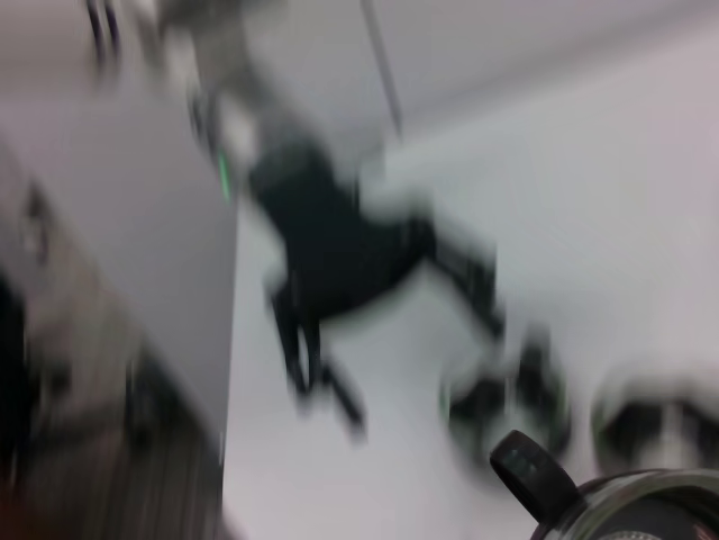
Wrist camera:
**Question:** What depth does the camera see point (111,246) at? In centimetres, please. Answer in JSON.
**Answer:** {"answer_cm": 87.1}

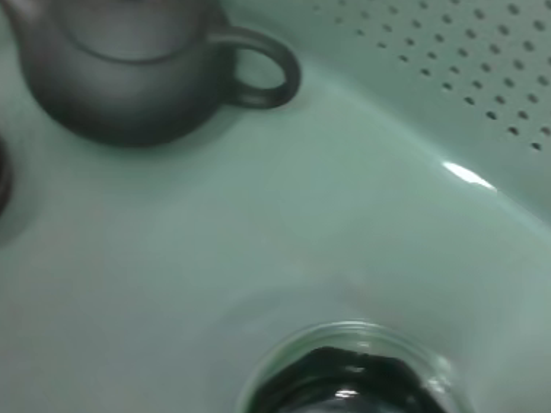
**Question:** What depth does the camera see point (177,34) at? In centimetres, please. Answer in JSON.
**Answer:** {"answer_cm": 32.8}

